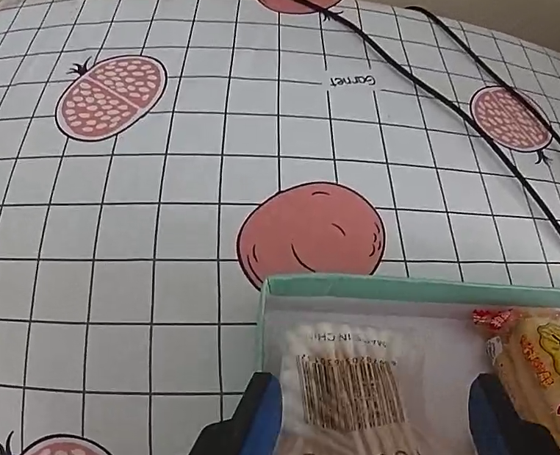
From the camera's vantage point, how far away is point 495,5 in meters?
0.37

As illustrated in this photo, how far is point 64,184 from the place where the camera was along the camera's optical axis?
20.9 centimetres

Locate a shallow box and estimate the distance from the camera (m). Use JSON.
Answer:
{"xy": [446, 287], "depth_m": 0.170}

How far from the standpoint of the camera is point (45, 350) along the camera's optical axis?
169 mm

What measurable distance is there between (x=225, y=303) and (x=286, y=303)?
0.096 feet

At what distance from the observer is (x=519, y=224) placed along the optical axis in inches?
8.95

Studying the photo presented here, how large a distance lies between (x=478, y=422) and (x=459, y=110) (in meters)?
0.21

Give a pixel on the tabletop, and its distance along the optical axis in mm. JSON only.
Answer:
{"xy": [8, 221], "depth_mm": 196}

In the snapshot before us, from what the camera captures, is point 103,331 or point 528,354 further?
point 103,331

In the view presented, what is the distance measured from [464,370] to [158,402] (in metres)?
0.13

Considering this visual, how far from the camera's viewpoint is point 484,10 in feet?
1.25

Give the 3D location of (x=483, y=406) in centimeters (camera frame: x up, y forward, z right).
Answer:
(-4.1, 9.0, 4.6)

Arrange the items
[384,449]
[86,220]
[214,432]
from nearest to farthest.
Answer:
[214,432] < [384,449] < [86,220]

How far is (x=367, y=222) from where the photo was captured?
0.22m

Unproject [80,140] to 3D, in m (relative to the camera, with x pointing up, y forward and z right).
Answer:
(0.047, 0.223, -0.108)

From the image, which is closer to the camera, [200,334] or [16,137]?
[200,334]

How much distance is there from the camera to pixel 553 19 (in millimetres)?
373

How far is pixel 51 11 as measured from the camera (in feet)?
0.91

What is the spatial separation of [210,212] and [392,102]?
13.0 centimetres
